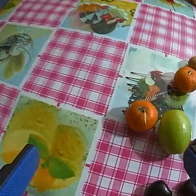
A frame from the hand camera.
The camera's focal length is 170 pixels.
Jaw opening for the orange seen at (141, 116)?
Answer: 37 millimetres
